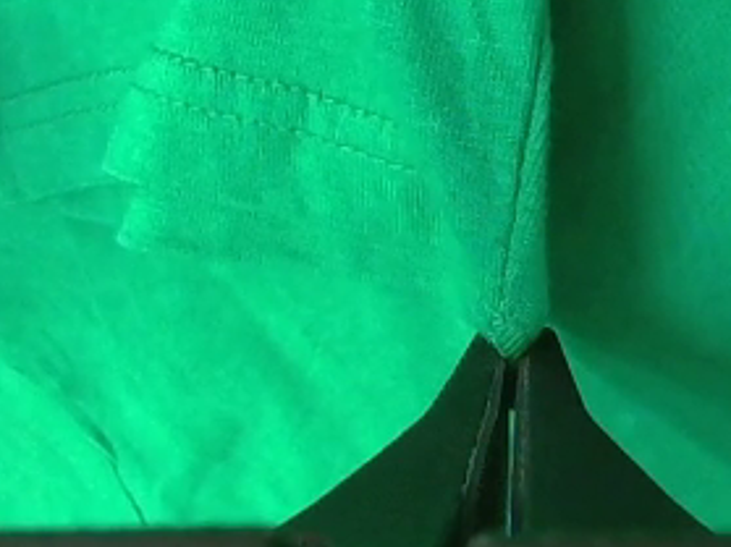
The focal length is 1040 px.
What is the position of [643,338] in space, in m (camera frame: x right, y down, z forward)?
(0.040, 0.009, 0.145)

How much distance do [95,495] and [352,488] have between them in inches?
7.73

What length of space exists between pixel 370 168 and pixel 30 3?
81 millimetres

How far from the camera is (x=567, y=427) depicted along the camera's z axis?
0.104m

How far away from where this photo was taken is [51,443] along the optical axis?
0.912 ft

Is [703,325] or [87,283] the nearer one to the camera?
[703,325]

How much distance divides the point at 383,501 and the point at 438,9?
0.066 meters

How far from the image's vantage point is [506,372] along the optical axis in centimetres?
12.6

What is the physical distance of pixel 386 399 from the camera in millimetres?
188

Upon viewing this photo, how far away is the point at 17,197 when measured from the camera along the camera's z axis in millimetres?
229

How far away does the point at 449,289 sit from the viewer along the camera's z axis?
15.7cm

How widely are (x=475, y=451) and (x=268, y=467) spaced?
124 mm

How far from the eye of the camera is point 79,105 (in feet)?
0.653

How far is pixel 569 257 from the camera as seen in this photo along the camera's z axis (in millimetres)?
147

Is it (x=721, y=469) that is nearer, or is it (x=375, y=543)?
(x=375, y=543)

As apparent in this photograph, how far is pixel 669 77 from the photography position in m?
0.124

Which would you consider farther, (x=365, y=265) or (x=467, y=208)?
(x=365, y=265)

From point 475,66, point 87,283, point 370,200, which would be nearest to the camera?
point 475,66

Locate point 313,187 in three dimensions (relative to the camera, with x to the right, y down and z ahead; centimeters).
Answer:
(-0.7, -1.3, 16.0)

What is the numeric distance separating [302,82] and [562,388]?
62 millimetres

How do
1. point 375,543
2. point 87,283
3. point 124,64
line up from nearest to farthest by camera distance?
1. point 375,543
2. point 124,64
3. point 87,283

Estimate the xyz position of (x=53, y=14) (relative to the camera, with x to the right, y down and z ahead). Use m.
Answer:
(-0.055, -0.046, 0.194)
